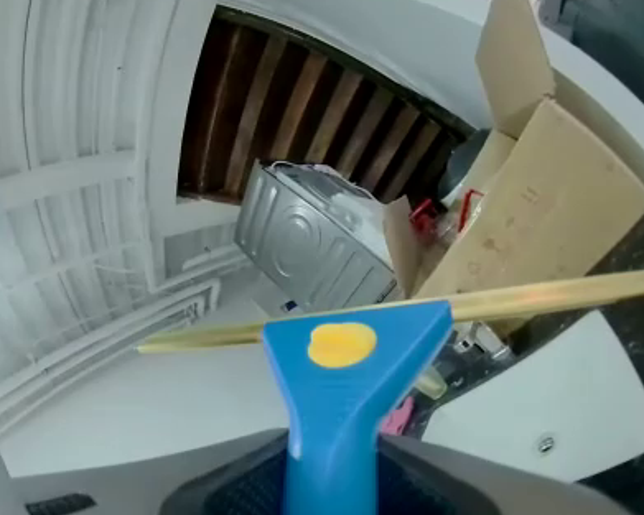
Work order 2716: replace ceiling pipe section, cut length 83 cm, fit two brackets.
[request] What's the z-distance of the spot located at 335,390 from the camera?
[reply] about 9 cm
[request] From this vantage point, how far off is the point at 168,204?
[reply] about 163 cm
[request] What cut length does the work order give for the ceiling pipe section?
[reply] The work order gives a cut length of 83 cm.
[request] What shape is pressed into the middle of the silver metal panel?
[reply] A round, circular shape
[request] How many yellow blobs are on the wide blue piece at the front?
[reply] Just one
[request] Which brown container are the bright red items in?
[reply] Box
